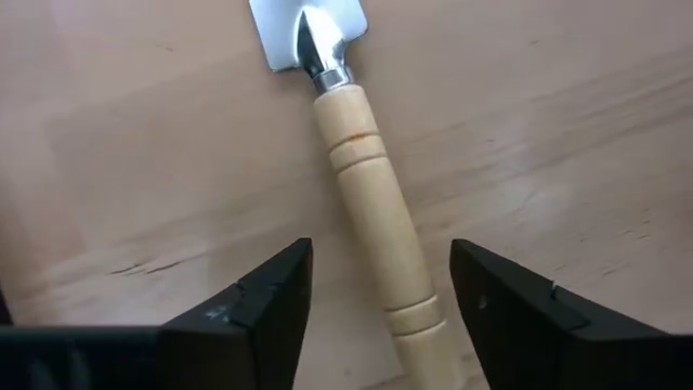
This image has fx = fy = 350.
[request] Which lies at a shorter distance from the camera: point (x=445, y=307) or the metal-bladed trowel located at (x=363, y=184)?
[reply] the metal-bladed trowel located at (x=363, y=184)
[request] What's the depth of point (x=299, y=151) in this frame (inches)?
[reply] approximately 5.0 in
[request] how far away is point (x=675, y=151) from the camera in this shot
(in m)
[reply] approximately 0.127 m
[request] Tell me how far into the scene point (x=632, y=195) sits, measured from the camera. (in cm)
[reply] approximately 12.8 cm
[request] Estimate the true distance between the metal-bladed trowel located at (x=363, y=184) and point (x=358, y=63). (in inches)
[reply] approximately 1.9 in
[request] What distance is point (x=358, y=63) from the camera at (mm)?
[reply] approximately 127 mm
